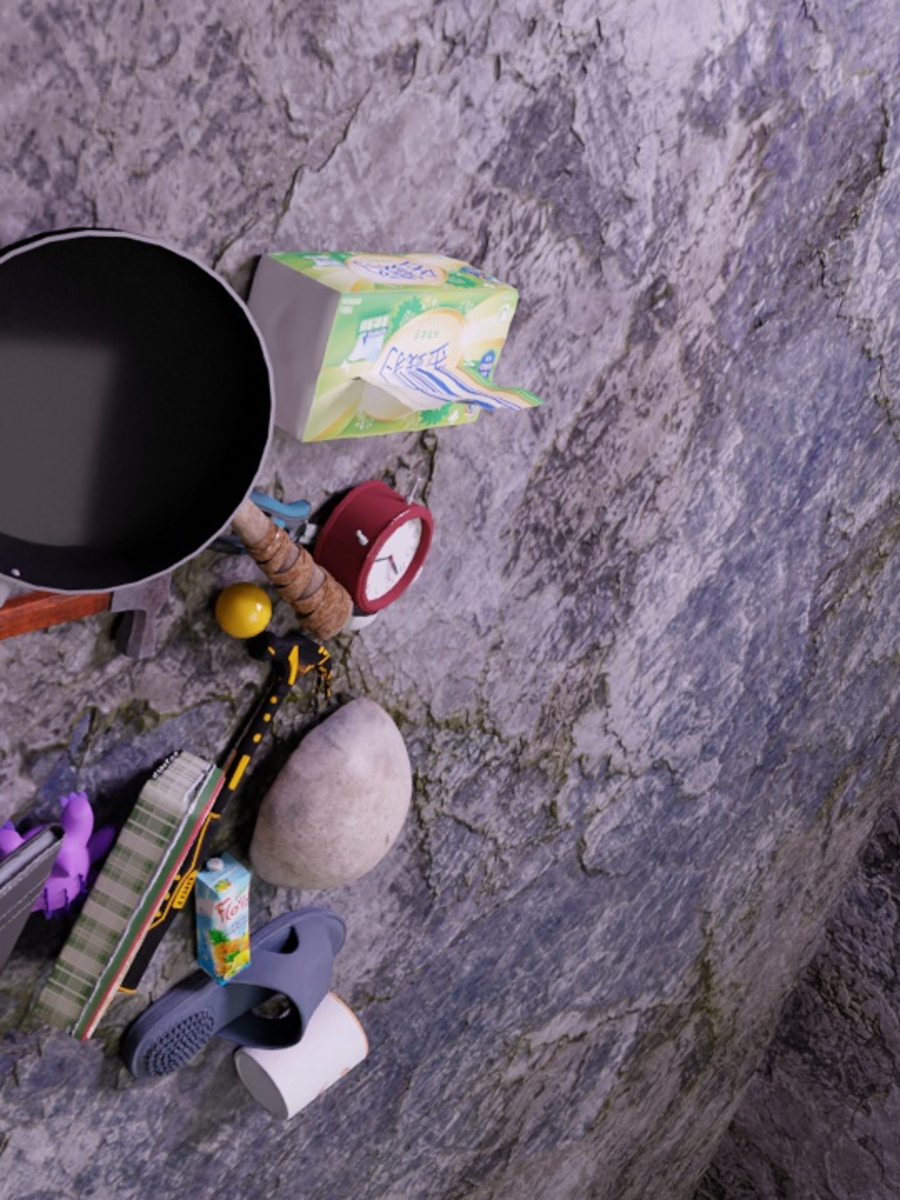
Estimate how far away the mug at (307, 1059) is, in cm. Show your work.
Endpoints: (248, 1092), (361, 1023)
Physical size ≈ 12.8 cm
Apparent size = √((361 - 248)² + (1092 - 1023)²) = 132 px
Focal length ≈ 1530 px
Depth = focal length · physical size / apparent size = 1530 · 12.8 / 132 = 148.4 cm
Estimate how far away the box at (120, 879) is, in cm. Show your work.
Endpoints: (197, 755), (59, 1030)
Physical size ≈ 22.6 cm
Apparent size = √((197 - 59)² + (1030 - 755)²) = 308 px
Depth = focal length · physical size / apparent size = 1530 · 22.6 / 308 = 112.3 cm
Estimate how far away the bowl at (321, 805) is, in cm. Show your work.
Endpoints: (384, 709), (273, 884)
Physical size ≈ 17.4 cm
Apparent size = √((384 - 273)² + (884 - 709)²) = 207 px
Depth = focal length · physical size / apparent size = 1530 · 17.4 / 207 = 128.6 cm
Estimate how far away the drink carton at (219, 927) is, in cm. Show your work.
Endpoints: (222, 856), (222, 984)
Physical size ≈ 10.8 cm
Apparent size = 984 - 856 = 128 px
Depth = focal length · physical size / apparent size = 1530 · 10.8 / 128 = 129.1 cm
